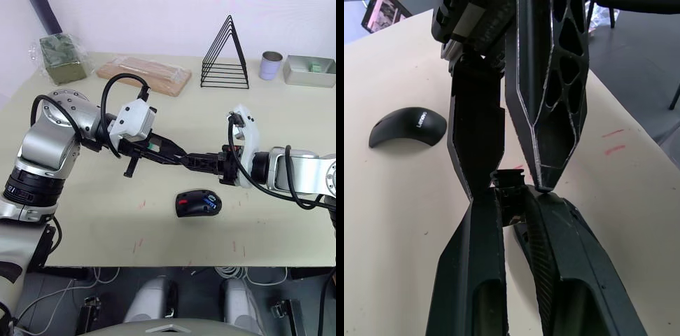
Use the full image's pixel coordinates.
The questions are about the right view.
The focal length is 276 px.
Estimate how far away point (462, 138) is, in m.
0.134
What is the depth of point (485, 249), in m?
0.065
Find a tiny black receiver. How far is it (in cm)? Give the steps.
Pixel: (508, 183)
Endpoints: (492, 179), (523, 178)
Span in the image = sqrt((523 - 492)^2 + (179 - 178)^2) = 31 px
True span ≈ 1.2 cm
Depth = focal length * true span / span in the image = 276 * 1.2 / 31 = 10.7 cm
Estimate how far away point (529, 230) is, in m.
0.091
